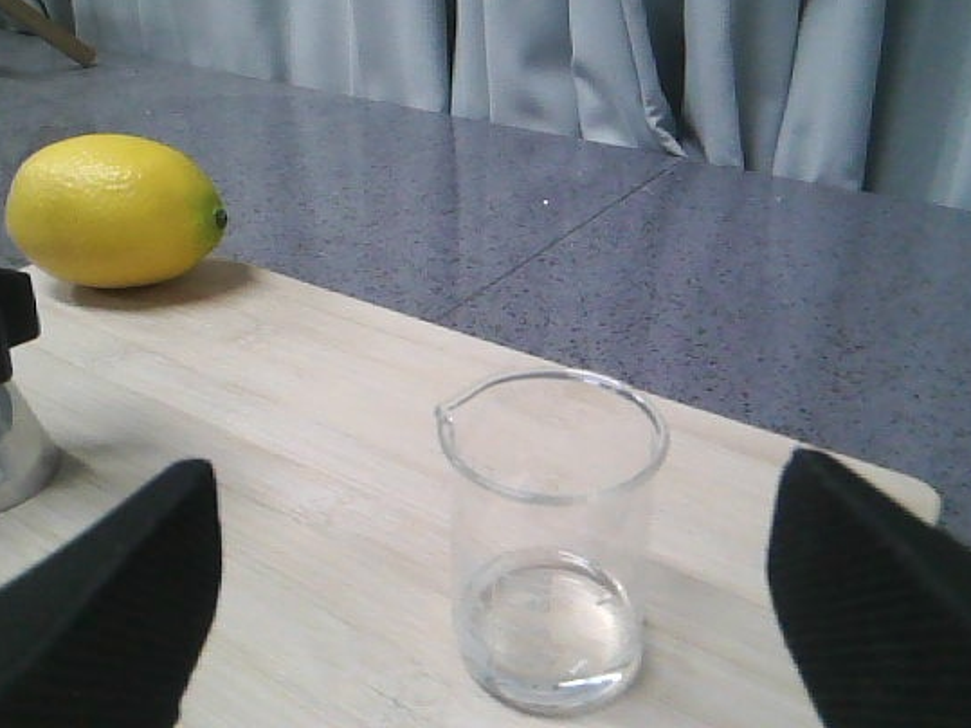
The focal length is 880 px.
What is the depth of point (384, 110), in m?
0.726
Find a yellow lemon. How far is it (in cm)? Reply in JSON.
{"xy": [110, 209], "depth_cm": 34.1}
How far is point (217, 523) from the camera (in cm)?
11.4
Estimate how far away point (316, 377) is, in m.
0.315
